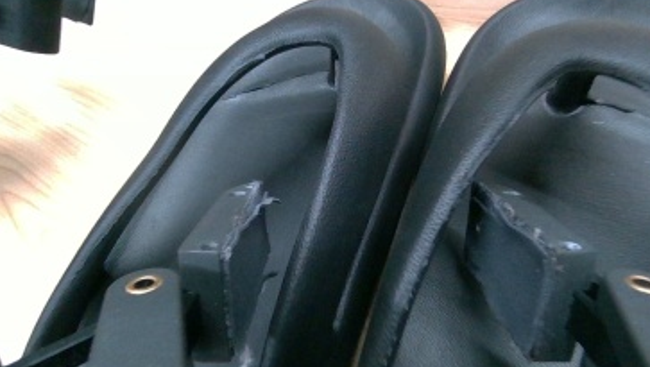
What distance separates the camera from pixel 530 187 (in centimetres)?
12.2

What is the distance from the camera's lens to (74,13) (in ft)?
0.640

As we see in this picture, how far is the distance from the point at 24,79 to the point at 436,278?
0.312m

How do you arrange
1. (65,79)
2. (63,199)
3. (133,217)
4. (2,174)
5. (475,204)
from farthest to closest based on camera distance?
(65,79) > (2,174) > (63,199) > (133,217) > (475,204)

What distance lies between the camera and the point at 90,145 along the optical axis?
0.223m

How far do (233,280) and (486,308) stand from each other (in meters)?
0.067

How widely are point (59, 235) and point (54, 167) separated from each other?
49mm

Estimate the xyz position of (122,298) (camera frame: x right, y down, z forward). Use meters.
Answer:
(-0.033, 0.019, 0.064)

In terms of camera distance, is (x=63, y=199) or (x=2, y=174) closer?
(x=63, y=199)

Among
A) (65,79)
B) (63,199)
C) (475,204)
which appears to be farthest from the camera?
(65,79)

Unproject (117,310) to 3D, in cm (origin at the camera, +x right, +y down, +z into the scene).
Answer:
(-3.3, 2.0, 6.2)

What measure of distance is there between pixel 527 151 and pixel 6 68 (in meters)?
0.354

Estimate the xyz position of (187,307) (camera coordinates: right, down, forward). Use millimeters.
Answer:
(-24, 21, 67)

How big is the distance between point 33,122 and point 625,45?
0.987 feet

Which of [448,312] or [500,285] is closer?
[500,285]

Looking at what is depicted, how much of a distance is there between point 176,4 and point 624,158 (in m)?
0.277

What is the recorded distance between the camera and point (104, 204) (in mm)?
196

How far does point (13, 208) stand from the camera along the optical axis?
0.701ft

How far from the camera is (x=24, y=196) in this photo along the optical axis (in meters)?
0.217

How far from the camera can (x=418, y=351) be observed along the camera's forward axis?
10.9 centimetres

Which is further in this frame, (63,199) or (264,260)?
(63,199)

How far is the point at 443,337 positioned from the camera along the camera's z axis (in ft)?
0.330

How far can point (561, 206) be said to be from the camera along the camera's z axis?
0.371ft
